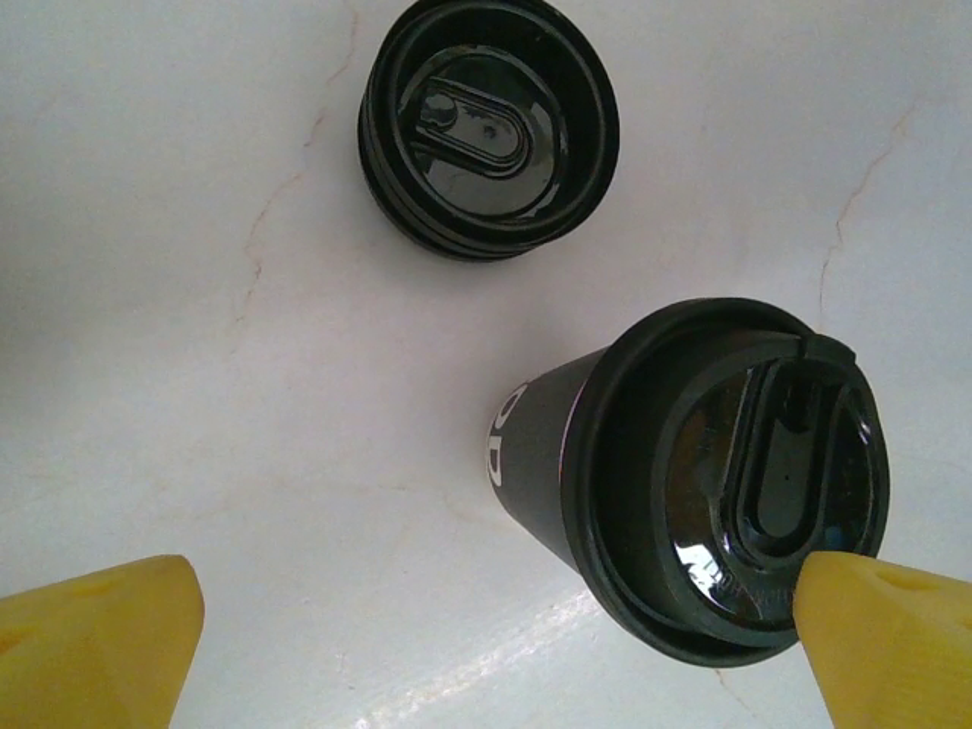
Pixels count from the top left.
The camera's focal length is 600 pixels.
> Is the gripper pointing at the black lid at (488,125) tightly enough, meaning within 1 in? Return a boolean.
false
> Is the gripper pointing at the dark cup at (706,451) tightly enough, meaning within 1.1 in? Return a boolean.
false
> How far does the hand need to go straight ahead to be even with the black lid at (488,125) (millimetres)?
~163 mm
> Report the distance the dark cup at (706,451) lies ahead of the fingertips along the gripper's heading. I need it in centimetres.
~3.8 cm
